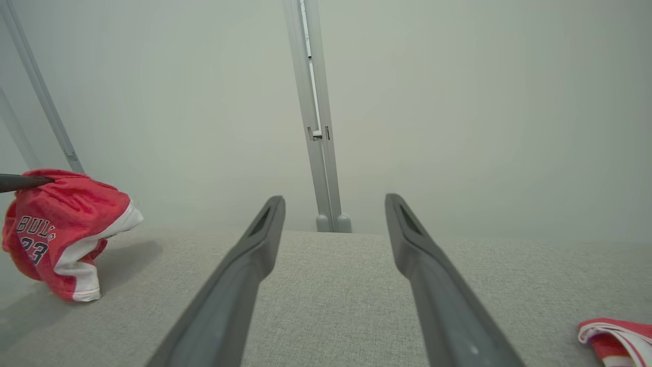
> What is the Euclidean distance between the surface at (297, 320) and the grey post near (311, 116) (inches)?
20.1 in
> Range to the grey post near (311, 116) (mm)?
663 mm
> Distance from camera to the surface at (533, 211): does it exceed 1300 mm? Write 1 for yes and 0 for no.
0
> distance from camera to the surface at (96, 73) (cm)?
79.9 cm
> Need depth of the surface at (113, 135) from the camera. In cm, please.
88.3 cm
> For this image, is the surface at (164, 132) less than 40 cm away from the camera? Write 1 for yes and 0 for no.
0
